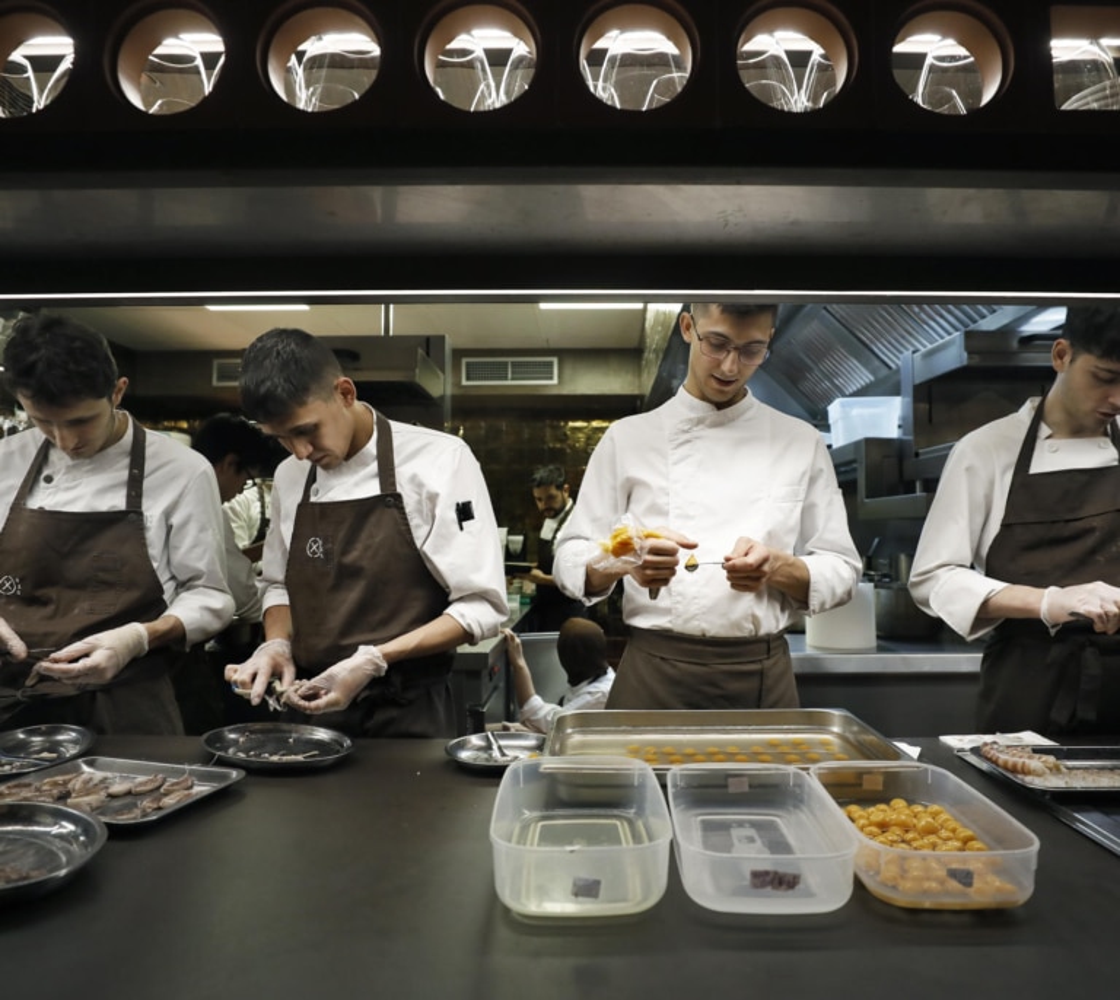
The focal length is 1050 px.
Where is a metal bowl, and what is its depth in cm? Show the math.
Position in the image: (277, 745)
Edge pixels: (203, 744), (353, 748)
Size in the image = √((353 - 203)² + (748 - 744)²) = 150 px
Physical size ≈ 23.0 cm
Depth = focal length × physical size / size in the image = 1050 × 23.0 / 150 = 161.0 cm
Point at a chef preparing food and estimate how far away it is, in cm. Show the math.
Position in the image: (363, 551)
Edge pixels: (317, 338), (404, 735)
Size in the image = √((404 - 317)² + (735 - 338)²) = 406 px
Physical size ≈ 74.3 cm
Depth = focal length × physical size / size in the image = 1050 × 74.3 / 406 = 192.2 cm
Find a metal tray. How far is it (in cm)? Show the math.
Position in the image: (721, 735)
Edge pixels: (549, 735), (901, 752)
Size in the image = √((901 - 549)² + (752 - 735)²) = 352 px
Physical size ≈ 54.6 cm
Depth = focal length × physical size / size in the image = 1050 × 54.6 / 352 = 162.9 cm
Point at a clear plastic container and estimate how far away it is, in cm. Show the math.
Position in the image: (931, 840)
Edge pixels: (811, 773), (1033, 889)
Size in the image = √((1033 - 811)² + (889 - 773)²) = 250 px
Physical size ≈ 28.0 cm
Depth = focal length × physical size / size in the image = 1050 × 28.0 / 250 = 117.6 cm
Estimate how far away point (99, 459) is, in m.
2.084
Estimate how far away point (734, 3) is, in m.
1.118
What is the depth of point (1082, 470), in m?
1.955
